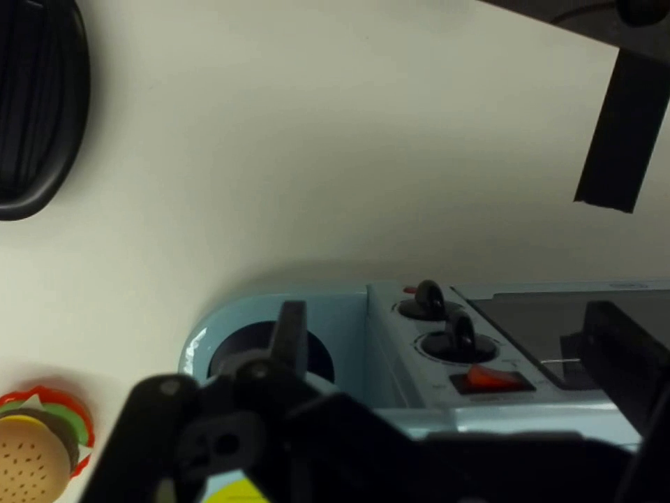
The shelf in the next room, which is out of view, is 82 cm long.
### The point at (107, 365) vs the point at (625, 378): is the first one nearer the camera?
no

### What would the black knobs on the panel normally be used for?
Turning to adjust settings

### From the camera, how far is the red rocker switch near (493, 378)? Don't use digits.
twenty-one centimetres

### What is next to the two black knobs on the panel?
A reddish-orange switch is next to the two black knobs.

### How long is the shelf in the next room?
The shelf in the next room is 82 cm long.

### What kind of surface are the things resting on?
They are resting on a plain, pale, off-white surface.

